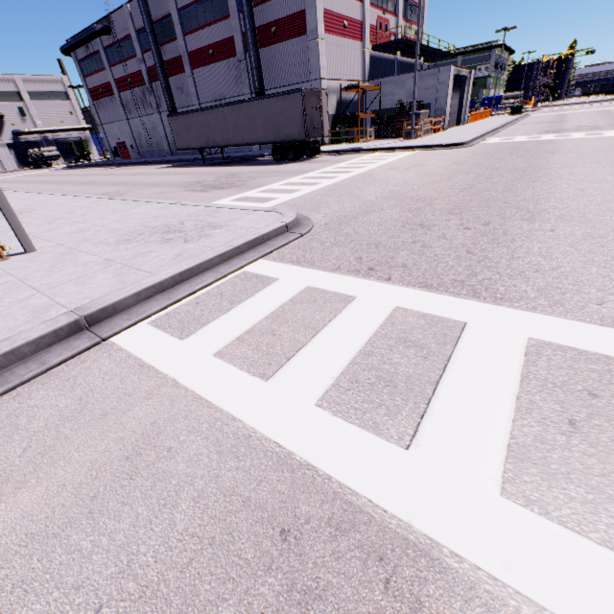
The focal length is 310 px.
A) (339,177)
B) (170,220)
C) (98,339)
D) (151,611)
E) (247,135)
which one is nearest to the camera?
(151,611)

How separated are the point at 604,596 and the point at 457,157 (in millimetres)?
16842

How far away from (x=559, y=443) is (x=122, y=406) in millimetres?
3624

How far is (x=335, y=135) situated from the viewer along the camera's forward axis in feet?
90.8

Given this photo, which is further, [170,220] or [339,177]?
[339,177]

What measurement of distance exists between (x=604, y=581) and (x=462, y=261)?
4.07m

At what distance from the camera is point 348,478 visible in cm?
212

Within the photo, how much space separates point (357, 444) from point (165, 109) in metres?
46.6

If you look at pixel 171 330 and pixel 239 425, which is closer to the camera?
pixel 239 425

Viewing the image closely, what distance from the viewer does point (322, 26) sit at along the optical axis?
78.3ft

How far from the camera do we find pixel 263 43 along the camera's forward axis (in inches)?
1048

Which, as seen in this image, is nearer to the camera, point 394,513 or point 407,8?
point 394,513

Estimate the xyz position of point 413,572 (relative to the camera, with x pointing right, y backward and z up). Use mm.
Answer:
(575, -1649, -1425)

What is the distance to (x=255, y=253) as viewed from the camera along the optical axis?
594 cm

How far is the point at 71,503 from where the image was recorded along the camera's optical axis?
2162mm

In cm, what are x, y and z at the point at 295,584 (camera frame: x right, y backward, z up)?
(-6, -166, -150)

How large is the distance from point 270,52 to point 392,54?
1544cm

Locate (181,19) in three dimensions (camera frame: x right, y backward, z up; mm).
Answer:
(-12362, -30312, 28371)

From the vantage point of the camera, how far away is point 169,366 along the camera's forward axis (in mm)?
3367

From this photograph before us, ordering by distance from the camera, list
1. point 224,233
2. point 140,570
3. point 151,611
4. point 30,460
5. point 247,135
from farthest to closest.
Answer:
point 247,135, point 224,233, point 30,460, point 140,570, point 151,611

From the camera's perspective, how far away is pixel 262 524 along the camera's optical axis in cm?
192

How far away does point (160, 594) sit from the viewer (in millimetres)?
1678

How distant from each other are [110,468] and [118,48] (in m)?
52.5
